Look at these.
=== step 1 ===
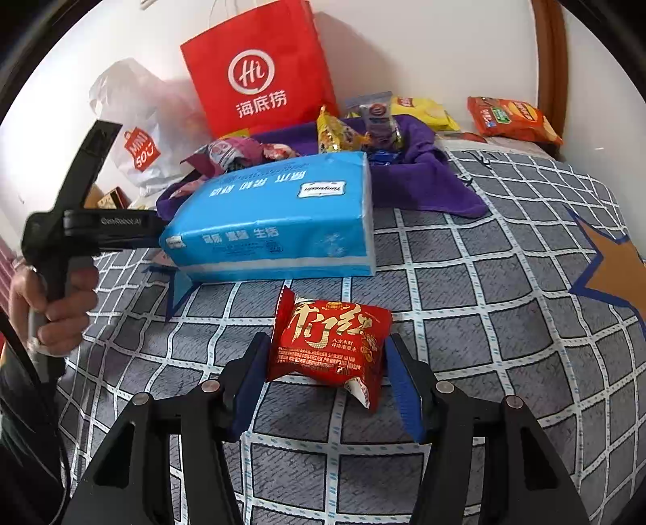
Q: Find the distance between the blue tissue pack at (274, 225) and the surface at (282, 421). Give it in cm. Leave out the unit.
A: 10.4
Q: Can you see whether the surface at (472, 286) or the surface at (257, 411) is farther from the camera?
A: surface at (472, 286)
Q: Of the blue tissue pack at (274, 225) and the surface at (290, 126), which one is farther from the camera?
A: surface at (290, 126)
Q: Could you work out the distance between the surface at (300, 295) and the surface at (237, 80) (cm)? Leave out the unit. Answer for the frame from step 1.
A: 39.0
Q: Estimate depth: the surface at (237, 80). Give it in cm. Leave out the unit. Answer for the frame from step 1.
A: 30.3
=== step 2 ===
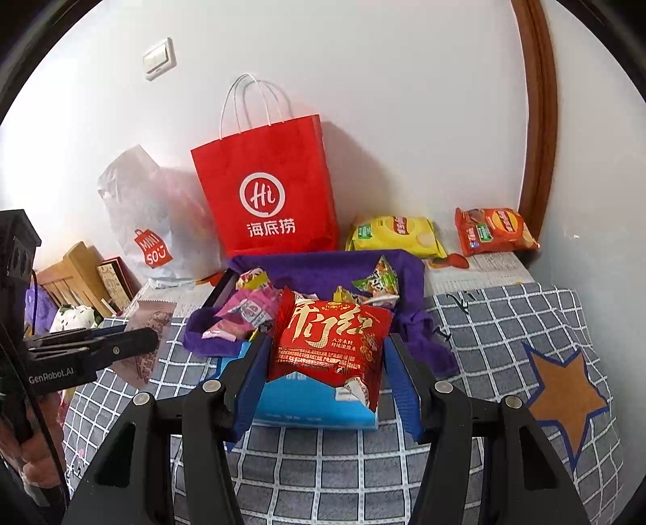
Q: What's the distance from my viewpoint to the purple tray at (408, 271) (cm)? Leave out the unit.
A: 38.3
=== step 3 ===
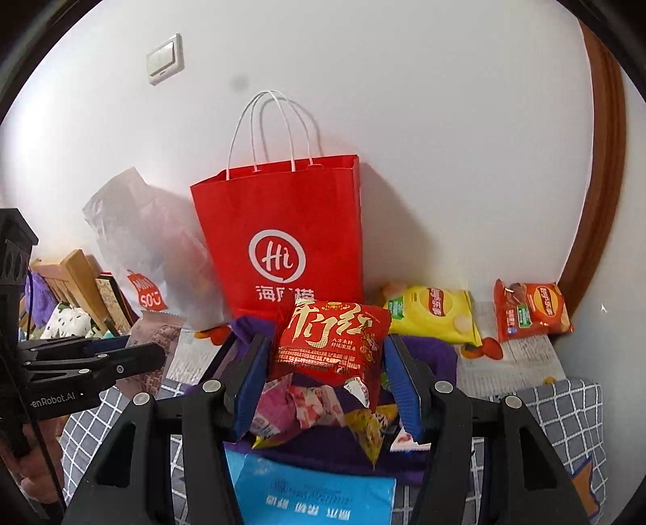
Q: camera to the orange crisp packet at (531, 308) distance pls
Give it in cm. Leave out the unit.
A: 34.7
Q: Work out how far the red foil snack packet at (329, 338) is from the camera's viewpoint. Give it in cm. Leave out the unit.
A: 11.1
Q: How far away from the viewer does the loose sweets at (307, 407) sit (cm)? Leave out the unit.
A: 26.1
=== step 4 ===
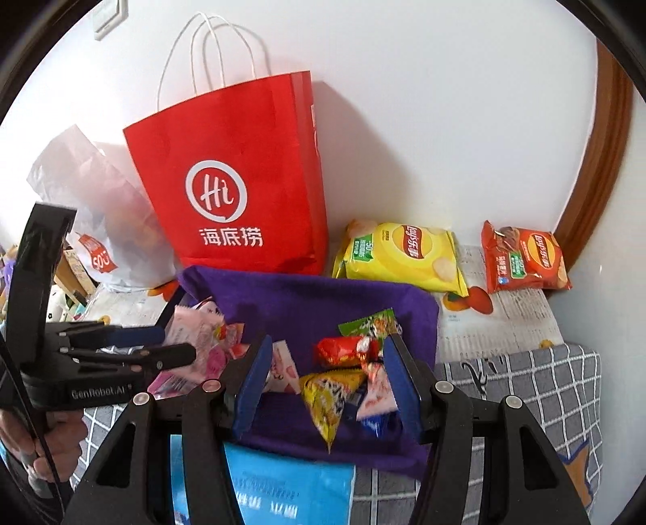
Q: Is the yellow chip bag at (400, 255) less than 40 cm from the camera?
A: yes
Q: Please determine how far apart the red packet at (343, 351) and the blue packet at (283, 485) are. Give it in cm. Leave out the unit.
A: 13.4
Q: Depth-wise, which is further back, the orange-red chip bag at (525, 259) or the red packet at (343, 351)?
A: orange-red chip bag
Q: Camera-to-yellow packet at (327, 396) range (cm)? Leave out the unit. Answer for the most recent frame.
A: 18.0
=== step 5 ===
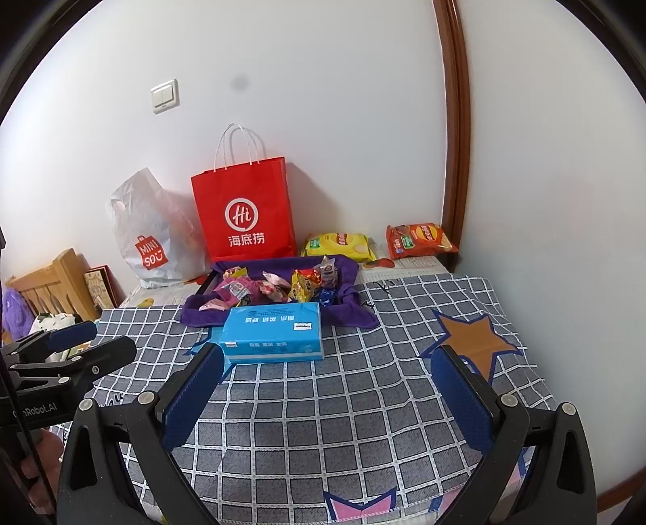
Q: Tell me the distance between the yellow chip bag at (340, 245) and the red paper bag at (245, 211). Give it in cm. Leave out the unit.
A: 25.4
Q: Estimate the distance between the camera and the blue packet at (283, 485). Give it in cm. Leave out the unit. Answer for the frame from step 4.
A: 13.4
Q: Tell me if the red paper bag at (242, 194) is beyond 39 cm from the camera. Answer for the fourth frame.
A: no
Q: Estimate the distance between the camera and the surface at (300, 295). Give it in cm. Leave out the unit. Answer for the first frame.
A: 16.5
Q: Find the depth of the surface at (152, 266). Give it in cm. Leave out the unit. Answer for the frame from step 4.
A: 33.7
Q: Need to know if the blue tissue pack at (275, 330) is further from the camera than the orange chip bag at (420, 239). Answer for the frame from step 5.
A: no
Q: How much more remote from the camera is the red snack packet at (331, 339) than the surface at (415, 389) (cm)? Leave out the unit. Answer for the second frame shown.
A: 3.6
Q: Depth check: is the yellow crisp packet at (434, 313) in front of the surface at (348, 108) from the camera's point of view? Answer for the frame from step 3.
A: no
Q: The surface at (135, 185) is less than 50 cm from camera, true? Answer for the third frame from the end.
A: yes
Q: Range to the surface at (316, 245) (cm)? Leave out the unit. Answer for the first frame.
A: 14.3
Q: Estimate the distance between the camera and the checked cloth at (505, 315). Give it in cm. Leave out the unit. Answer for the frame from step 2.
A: 30.4
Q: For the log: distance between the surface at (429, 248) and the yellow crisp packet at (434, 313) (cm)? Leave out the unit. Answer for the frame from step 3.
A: 11.3
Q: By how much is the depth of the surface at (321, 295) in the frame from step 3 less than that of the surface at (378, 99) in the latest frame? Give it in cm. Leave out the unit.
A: 16.5
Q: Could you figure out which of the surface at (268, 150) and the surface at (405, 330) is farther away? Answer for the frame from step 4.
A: surface at (405, 330)
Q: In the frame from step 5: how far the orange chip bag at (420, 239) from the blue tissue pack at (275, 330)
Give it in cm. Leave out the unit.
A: 48.1
